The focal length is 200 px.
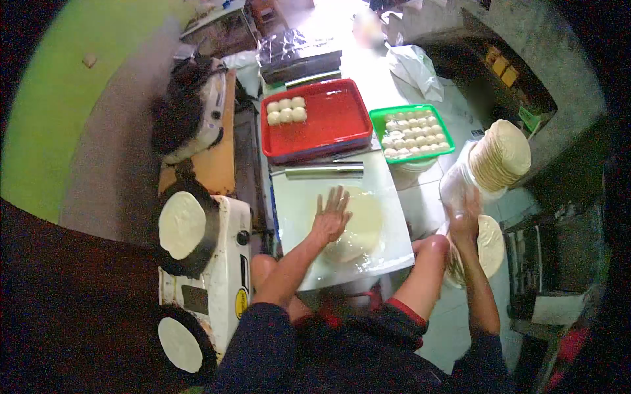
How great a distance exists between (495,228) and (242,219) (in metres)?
0.91

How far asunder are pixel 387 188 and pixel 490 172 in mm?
477

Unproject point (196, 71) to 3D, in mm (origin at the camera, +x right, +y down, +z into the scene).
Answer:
(-639, -711, 844)

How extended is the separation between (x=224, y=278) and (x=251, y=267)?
0.329 ft

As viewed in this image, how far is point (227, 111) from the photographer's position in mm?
851

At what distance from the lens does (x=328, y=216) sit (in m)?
0.60

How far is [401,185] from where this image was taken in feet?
3.53

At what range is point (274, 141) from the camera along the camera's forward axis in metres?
0.69

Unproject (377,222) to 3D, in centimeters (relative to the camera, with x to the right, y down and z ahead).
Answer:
(20.3, 7.6, 58.3)

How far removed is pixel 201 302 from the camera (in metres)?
0.53

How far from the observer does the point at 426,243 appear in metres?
0.55

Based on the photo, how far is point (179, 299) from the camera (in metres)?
0.54

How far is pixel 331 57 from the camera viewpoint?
0.72m

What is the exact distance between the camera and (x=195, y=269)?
0.56 meters

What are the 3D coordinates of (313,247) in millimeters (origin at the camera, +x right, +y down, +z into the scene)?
(9, 126, 493)
